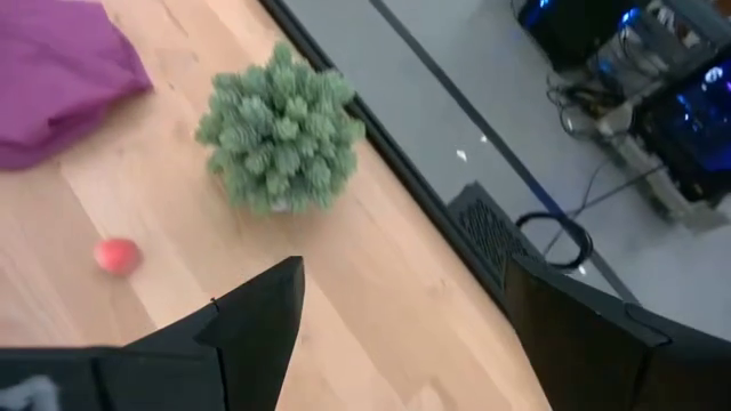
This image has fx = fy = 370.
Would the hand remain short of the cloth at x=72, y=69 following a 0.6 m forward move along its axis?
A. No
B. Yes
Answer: A
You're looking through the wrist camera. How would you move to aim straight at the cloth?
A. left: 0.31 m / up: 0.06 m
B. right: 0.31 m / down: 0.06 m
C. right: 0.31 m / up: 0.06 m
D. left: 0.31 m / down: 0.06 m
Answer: A
